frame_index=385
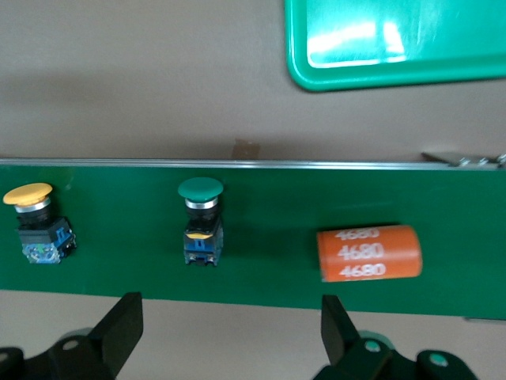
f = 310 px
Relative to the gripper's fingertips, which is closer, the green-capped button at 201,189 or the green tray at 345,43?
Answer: The green-capped button.
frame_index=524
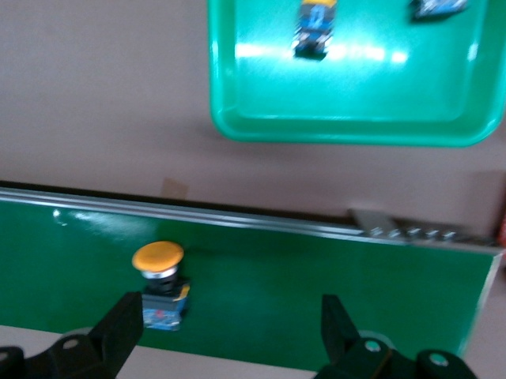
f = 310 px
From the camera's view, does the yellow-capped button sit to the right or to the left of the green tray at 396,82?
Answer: Left.
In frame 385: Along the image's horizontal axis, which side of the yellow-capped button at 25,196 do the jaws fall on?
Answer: Right.
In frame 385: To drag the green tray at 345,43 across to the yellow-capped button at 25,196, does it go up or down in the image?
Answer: Down.
